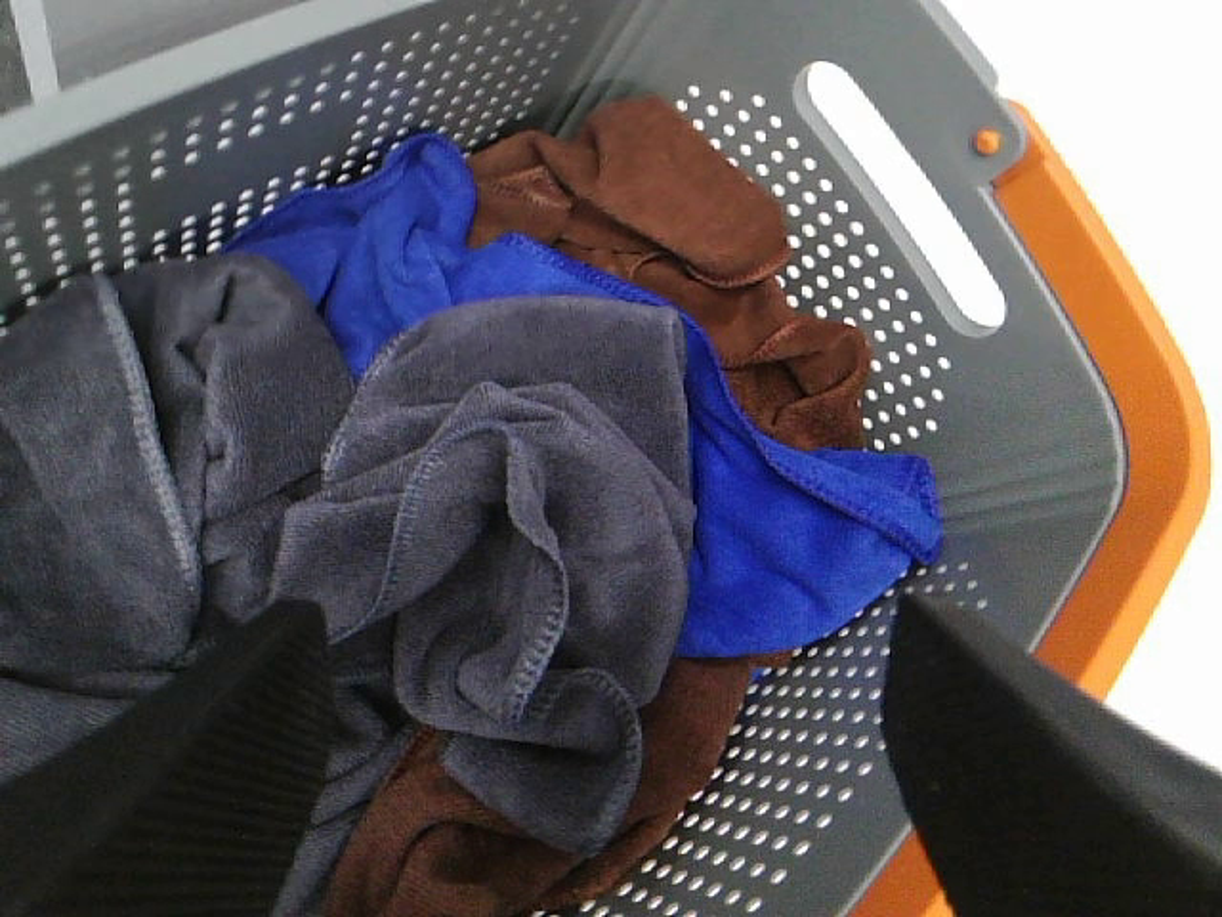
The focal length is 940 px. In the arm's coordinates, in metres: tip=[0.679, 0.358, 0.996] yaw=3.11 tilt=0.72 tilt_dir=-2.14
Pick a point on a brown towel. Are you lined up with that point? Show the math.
Brown towel: at (659, 201)
Where the gripper would land, going straight down: (348, 652)
Gap right in the picture ~ 0.110 m
Gap up in the picture ~ 0.174 m
Picture right, in the arm's axes = (cos(yaw), sin(yaw)) = (cos(3.11), sin(3.11)) = (-1.000, 0.032)
Picture up, in the arm's axes = (-sin(yaw), cos(yaw)) = (-0.032, -1.000)
Move = gap right * picture right + gap up * picture up = 0.110 * (-1.000, 0.032) + 0.174 * (-0.032, -1.000) = (-0.116, -0.170) m
Target = tip + move = (0.679, 0.358) + (-0.116, -0.170) = (0.563, 0.188) m
Distance to move = sqrt((-0.116)**2 + (-0.170)**2) = 0.206 m
Lined up (within 0.02 m)? 0.206 >= 0.02, so no
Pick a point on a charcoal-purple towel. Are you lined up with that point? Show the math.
Charcoal-purple towel: at (489, 554)
Where the gripper would land, going straight down: (348, 652)
Gap right in the picture ~ 0.037 m
Gap up in the picture ~ 0.029 m
Picture right, in the arm's axes = (cos(yaw), sin(yaw)) = (cos(3.11), sin(3.11)) = (-1.000, 0.032)
Picture up, in the arm's axes = (-sin(yaw), cos(yaw)) = (-0.032, -1.000)
Move = gap right * picture right + gap up * picture up = 0.037 * (-1.000, 0.032) + 0.029 * (-0.032, -1.000) = (-0.038, -0.028) m
Target = tip + move = (0.679, 0.358) + (-0.038, -0.028) = (0.641, 0.330) m
Distance to move = sqrt((-0.038)**2 + (-0.028)**2) = 0.047 m
Lined up (within 0.02 m)? 0.047 >= 0.02, so no
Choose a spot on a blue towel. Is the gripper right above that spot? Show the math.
Blue towel: at (764, 518)
Where the gripper would land, going straight down: (348, 652)
Gap right in the picture ~ 0.153 m
Gap up in the picture ~ 0.050 m
Picture right, in the arm's axes = (cos(yaw), sin(yaw)) = (cos(3.11), sin(3.11)) = (-1.000, 0.032)
Picture up, in the arm's axes = (-sin(yaw), cos(yaw)) = (-0.032, -1.000)
Move = gap right * picture right + gap up * picture up = 0.153 * (-1.000, 0.032) + 0.050 * (-0.032, -1.000) = (-0.155, -0.045) m
Target = tip + move = (0.679, 0.358) + (-0.155, -0.045) = (0.524, 0.313) m
Distance to move = sqrt((-0.155)**2 + (-0.045)**2) = 0.161 m
Lined up (within 0.02 m)? 0.161 >= 0.02, so no
